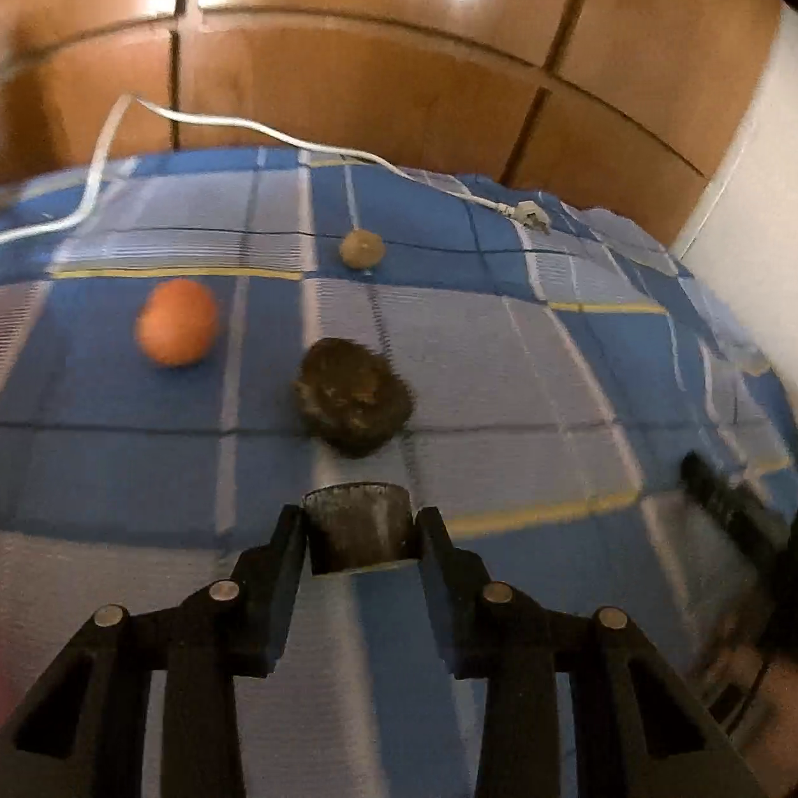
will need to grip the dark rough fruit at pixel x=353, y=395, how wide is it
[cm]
4.8
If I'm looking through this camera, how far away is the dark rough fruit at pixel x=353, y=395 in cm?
14.9
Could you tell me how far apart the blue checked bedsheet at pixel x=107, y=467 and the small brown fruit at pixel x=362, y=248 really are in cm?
18.4
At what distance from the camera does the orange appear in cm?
15.0
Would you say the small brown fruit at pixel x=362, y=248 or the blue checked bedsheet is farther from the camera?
small brown fruit
